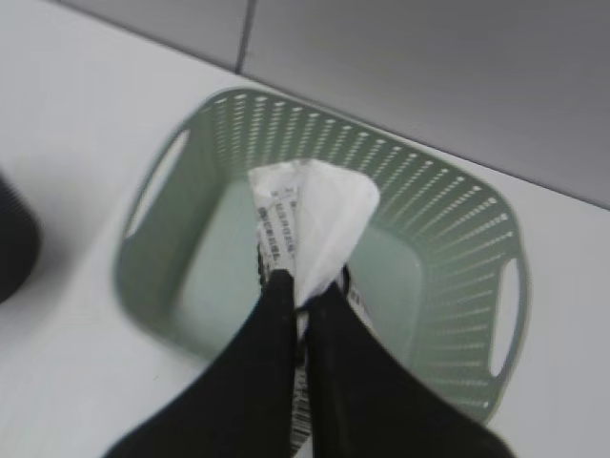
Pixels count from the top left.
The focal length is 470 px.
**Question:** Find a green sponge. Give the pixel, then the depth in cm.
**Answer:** I can't answer that: there isn't a green sponge in the photo.

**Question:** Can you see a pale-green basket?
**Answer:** Yep

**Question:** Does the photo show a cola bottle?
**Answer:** Nope

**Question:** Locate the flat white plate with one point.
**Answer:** I can't find the flat white plate in this picture.

